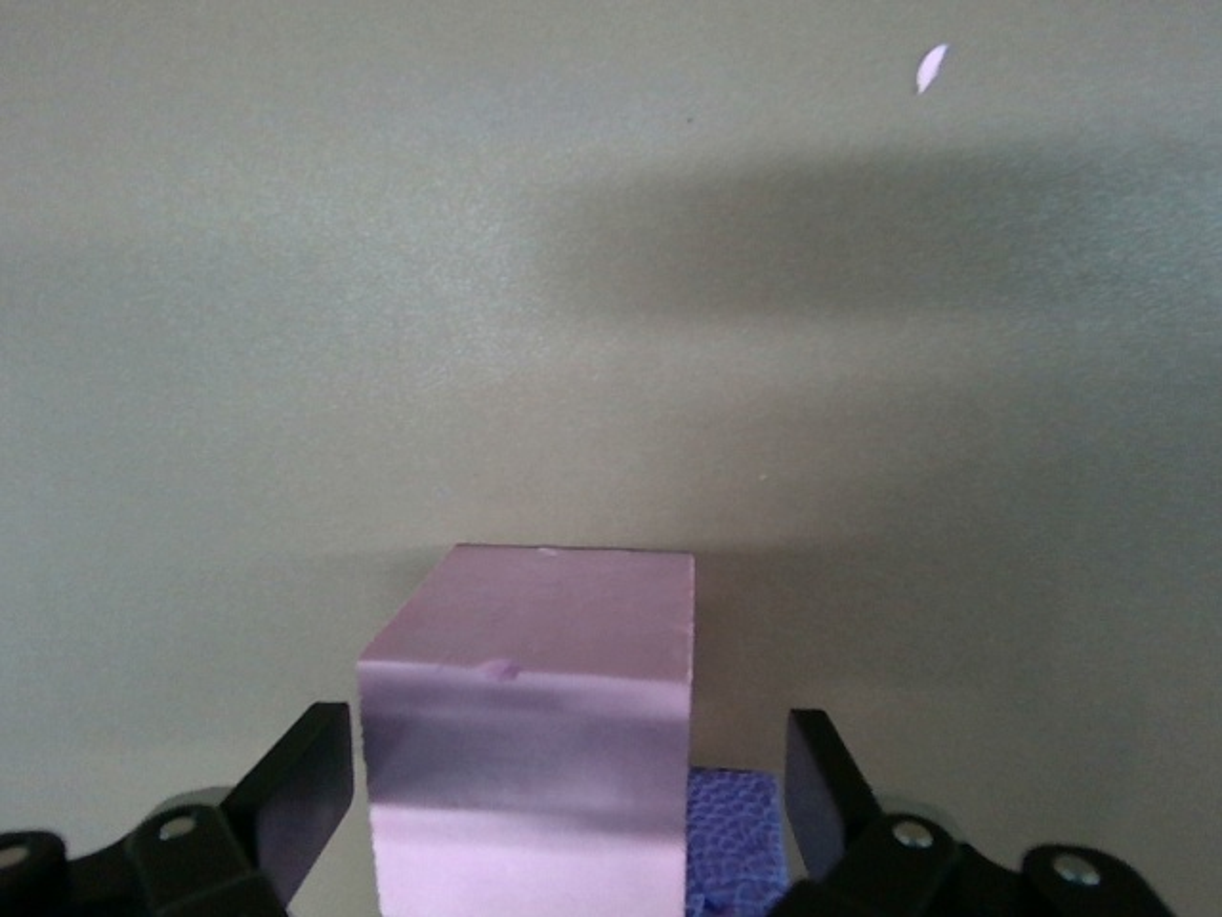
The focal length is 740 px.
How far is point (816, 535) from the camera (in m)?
0.181
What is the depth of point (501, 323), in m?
0.176
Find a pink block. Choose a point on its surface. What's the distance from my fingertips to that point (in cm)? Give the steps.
Where the fingertips would meet: pixel (570, 746), depth ≈ 16.4 cm
Pink block: pixel (527, 682), depth ≈ 13.3 cm
Ahead = object depth − fingertip depth = 13.3 − 16.4 = -3.1 cm
Right of the fingertips ≈ -0.6 cm
Down from the fingertips ≈ -2.3 cm
Distance = √(ahead² + right² + down²) = √((-3.1)² + (-0.6)² + (-2.3)²) = 3.9 cm
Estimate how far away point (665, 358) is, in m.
0.173
